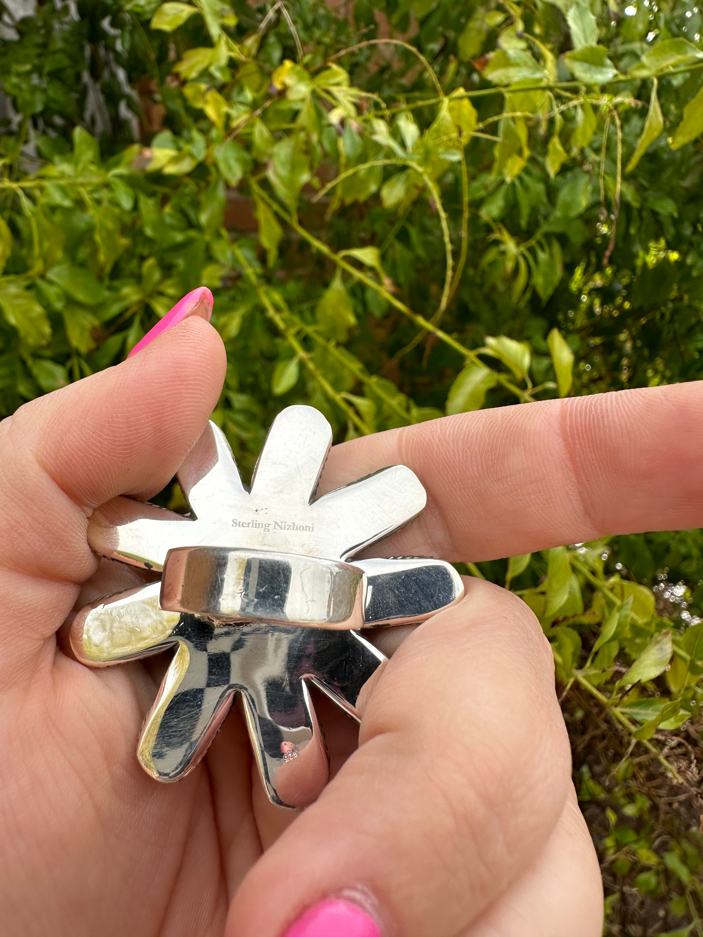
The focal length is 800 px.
(1) In the real world, how long is the silver ring near <263, 588>?
Solution: 2.1 cm or so.
